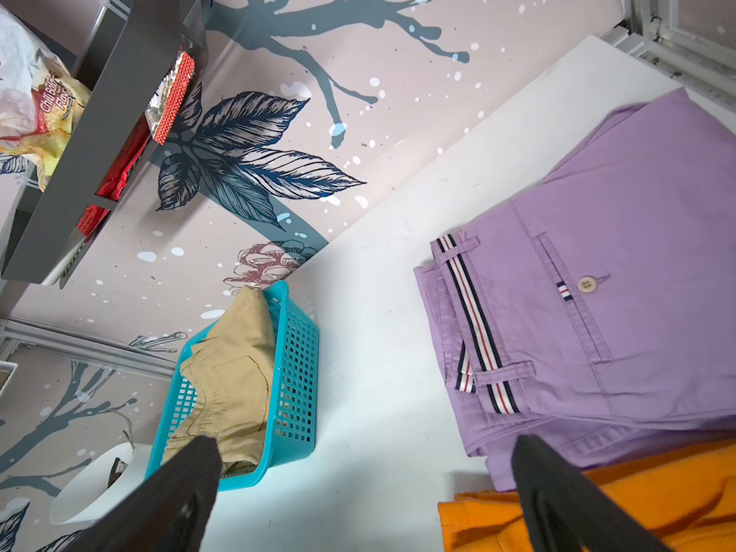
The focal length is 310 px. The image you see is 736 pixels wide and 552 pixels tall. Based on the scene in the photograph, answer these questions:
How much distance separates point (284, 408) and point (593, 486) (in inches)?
15.23

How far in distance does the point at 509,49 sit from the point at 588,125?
0.17 meters

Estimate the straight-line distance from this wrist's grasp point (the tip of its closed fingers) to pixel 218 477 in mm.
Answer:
48

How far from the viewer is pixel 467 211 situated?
45.3cm

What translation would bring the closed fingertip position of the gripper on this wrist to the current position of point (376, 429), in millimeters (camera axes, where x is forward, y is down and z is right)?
(298, 131, 12)

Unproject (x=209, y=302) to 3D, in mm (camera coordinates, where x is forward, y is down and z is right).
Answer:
(791, 64, -411)

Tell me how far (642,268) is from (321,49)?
462mm

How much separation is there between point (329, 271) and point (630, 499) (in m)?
0.49

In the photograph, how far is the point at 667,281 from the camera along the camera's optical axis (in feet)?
0.90

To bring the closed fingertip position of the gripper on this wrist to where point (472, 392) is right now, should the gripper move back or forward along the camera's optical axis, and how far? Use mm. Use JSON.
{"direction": "forward", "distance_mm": 233}

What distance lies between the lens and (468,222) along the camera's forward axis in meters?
0.44

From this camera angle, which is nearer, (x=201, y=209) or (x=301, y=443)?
(x=301, y=443)

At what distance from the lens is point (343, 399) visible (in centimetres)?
44.4

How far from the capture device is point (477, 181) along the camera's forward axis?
0.46 m

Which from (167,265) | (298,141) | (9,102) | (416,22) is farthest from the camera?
(167,265)

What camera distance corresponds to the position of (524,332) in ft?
1.07

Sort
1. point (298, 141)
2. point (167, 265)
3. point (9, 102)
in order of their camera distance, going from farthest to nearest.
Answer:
point (167, 265) → point (298, 141) → point (9, 102)

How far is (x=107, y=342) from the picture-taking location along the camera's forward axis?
80.8 centimetres

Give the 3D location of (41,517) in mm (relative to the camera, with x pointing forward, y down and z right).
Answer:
(597, 444, -645)

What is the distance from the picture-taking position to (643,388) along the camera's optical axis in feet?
0.84

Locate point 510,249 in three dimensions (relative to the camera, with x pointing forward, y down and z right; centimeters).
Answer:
(37.2, -2.9, 16.9)

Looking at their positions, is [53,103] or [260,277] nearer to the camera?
[53,103]

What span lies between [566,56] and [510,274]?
0.34 metres

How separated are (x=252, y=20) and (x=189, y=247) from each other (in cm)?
43.6

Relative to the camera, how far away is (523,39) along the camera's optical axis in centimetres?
44.8

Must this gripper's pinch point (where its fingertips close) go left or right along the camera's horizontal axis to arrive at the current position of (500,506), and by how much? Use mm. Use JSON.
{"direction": "right", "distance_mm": 117}

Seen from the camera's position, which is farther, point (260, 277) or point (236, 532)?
point (260, 277)
